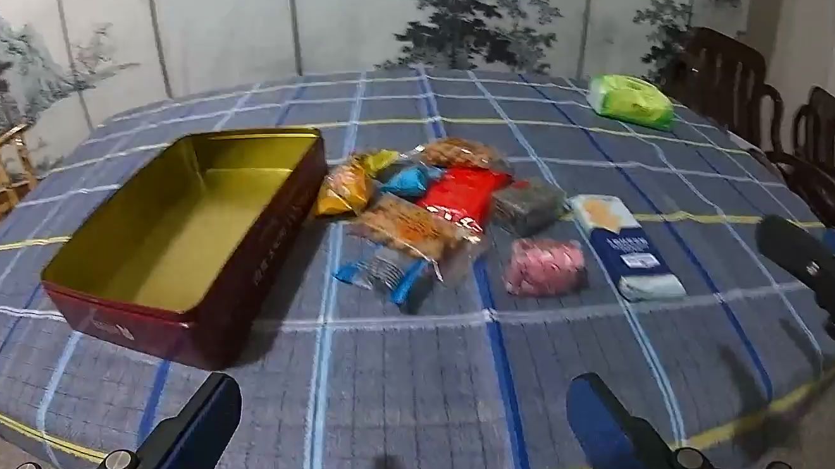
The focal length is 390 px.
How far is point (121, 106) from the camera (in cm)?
108.9
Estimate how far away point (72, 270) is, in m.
0.224
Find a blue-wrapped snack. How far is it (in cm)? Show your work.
Location: (391, 272)
Endpoints: (359, 259), (426, 291)
Size in pixels = √((426 - 359)² + (291 - 259)²) = 74 px
True size ≈ 5.3 cm
Distance = focal length × true size / size in pixels = 390 × 5.3 / 74 = 27.9 cm
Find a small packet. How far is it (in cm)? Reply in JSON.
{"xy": [527, 207], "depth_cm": 28.9}
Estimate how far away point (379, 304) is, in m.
0.247
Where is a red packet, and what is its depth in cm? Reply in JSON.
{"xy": [461, 198], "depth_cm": 31.7}
